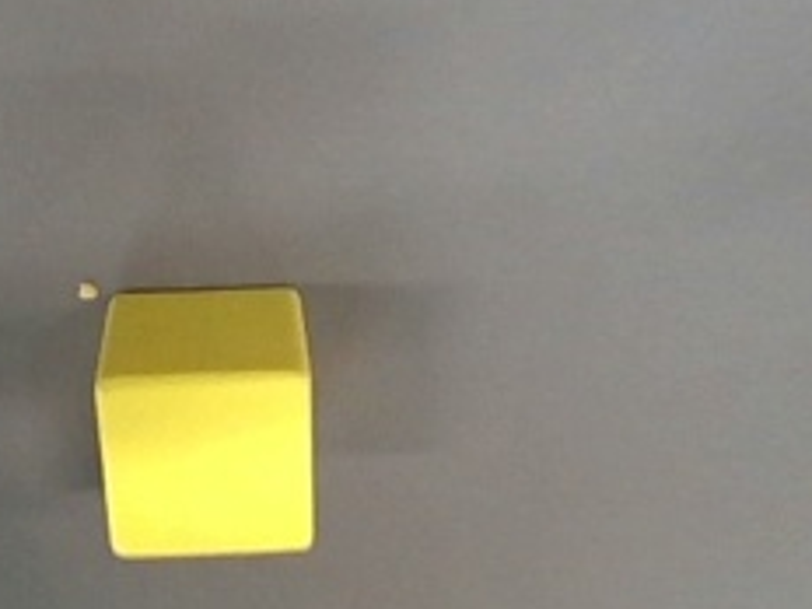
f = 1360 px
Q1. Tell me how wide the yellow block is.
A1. Roughly 4.9 cm

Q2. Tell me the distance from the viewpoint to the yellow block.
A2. Roughly 31.0 cm

